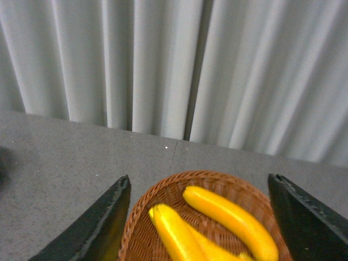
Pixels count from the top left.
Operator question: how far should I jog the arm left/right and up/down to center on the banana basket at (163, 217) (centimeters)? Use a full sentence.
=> The end effector points straight at the banana basket at (163, 217) after shifting 2cm to the left and 18cm down.
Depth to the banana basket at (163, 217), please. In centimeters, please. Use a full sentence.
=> Along the camera's viewing axis, the banana basket at (163, 217) is 30cm out.
